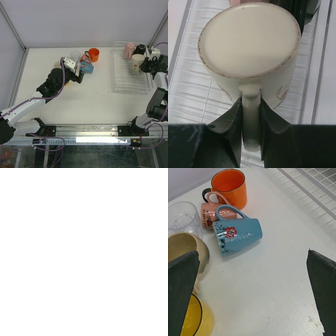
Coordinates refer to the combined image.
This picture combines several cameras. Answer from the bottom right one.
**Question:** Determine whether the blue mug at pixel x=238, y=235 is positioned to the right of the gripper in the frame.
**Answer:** No.

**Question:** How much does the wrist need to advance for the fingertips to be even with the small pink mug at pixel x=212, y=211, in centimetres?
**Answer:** Roughly 23.8cm.

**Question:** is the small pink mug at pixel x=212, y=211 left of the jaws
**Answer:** Yes.

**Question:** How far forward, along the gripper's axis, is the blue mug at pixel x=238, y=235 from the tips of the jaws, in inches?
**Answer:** Roughly 6.5in.

